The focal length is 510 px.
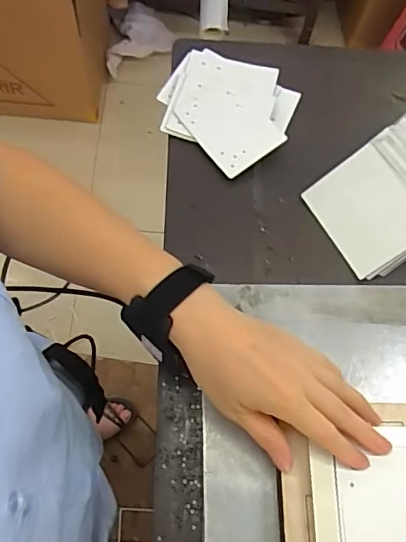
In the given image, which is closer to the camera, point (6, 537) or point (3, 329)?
point (6, 537)

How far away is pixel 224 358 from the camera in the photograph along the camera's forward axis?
0.360 meters

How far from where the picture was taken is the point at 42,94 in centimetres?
166.0

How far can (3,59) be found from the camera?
5.117ft

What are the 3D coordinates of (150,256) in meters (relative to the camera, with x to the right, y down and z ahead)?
(-0.040, -0.009, 0.391)

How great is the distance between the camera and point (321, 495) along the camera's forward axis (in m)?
0.367

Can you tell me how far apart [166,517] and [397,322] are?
0.263m

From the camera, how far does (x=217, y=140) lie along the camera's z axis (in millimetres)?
549

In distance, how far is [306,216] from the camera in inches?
20.92

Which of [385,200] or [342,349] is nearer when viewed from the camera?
[342,349]

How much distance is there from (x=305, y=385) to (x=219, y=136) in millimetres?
296

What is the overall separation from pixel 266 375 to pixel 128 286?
0.413 ft

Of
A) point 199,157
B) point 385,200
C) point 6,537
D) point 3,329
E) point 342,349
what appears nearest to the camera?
point 6,537

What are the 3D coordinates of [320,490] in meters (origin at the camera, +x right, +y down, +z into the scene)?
(0.088, 0.164, 0.368)

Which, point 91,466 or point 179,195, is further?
point 179,195

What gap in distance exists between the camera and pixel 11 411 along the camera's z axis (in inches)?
11.01

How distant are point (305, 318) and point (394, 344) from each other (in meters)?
0.082

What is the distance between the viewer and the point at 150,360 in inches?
53.30

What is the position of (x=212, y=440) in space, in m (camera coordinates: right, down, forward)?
(0.008, 0.139, 0.404)

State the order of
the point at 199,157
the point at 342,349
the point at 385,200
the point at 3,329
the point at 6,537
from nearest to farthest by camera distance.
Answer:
the point at 6,537 < the point at 3,329 < the point at 342,349 < the point at 385,200 < the point at 199,157

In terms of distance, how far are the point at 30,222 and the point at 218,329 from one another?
0.542 feet

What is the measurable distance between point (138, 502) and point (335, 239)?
973 mm

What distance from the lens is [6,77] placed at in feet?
5.317
